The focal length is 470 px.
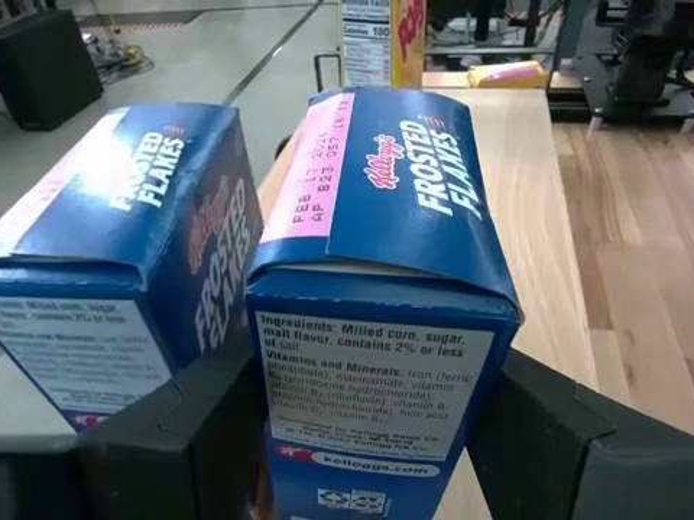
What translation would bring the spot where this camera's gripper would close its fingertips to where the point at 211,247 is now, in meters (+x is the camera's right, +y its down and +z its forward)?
(-0.036, -0.023, 0.001)

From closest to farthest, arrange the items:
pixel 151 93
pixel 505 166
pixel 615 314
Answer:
1. pixel 505 166
2. pixel 615 314
3. pixel 151 93

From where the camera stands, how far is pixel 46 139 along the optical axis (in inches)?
110.27

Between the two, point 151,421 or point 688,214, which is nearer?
point 151,421

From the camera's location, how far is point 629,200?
52.5 centimetres

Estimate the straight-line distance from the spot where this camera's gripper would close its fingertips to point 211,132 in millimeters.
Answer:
65

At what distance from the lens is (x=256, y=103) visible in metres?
2.966

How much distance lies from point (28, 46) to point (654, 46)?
3.144 metres

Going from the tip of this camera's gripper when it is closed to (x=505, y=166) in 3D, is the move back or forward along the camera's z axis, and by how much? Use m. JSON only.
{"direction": "forward", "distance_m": 0.210}

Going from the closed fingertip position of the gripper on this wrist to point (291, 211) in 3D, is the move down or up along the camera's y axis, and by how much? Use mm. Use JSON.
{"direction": "up", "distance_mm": 28}

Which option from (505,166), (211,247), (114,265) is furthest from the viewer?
(505,166)

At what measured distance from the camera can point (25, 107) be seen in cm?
277.5

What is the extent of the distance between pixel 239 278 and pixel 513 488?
84mm

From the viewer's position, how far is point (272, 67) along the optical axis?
11.381ft

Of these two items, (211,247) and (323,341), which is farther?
(211,247)

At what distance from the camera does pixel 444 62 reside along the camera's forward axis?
97.30 inches

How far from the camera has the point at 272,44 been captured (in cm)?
389.7

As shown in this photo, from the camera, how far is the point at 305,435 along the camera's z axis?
94mm

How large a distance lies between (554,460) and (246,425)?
0.159ft

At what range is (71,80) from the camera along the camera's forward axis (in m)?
2.934

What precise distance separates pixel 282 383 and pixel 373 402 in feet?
0.055

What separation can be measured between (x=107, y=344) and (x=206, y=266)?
2.7 cm

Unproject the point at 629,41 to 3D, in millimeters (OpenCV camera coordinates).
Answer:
(347, -270, 593)

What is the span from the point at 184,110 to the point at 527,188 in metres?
0.235

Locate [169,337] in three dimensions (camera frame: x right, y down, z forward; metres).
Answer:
(-0.036, 0.015, 0.092)

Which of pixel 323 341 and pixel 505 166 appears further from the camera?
pixel 505 166

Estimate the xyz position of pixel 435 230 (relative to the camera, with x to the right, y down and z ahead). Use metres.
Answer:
(0.014, -0.005, 0.075)
